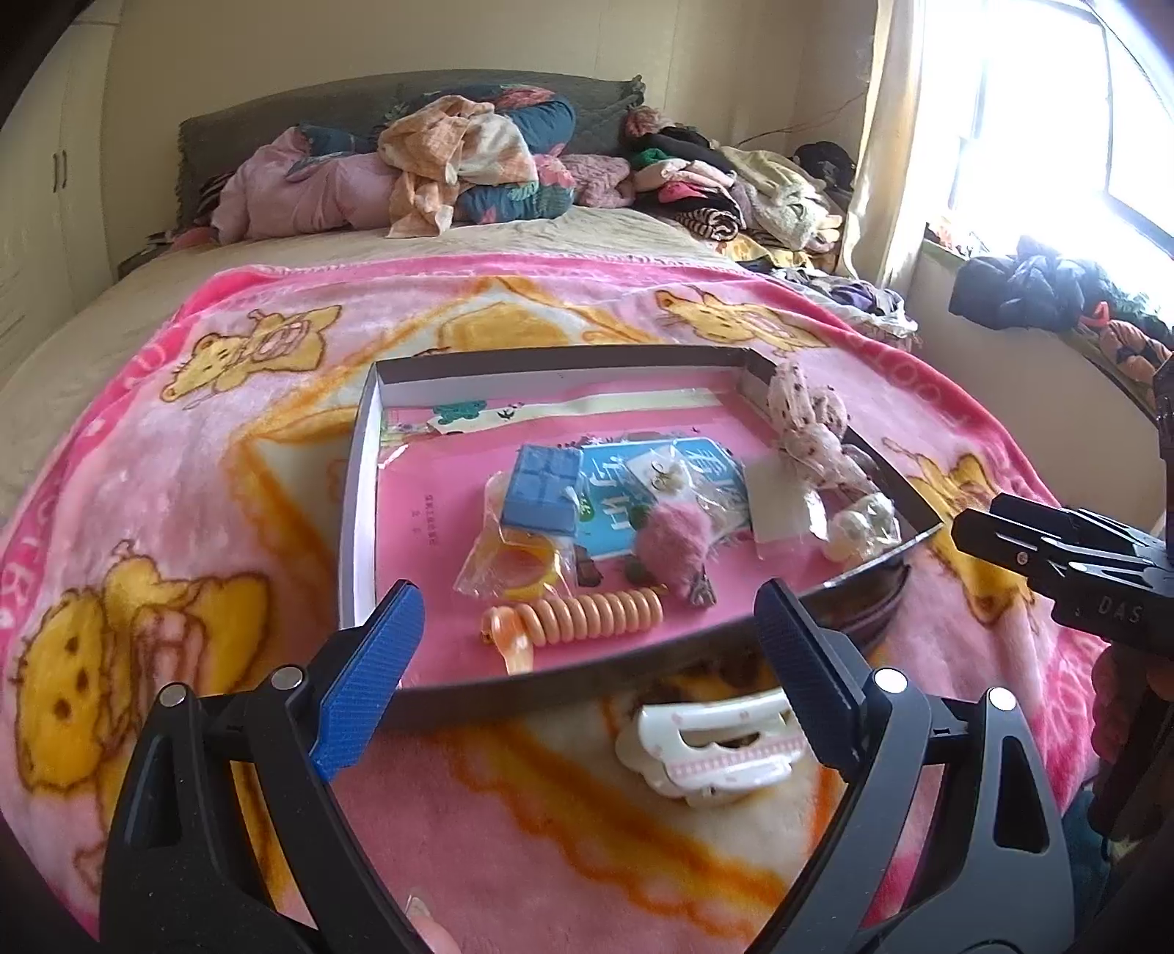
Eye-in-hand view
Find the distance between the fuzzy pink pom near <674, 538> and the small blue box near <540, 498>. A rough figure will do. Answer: It comes to 6 cm.
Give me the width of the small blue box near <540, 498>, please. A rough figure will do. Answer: Close to 3 cm.
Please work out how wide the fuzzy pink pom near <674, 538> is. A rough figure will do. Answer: I'd put it at 3 cm.
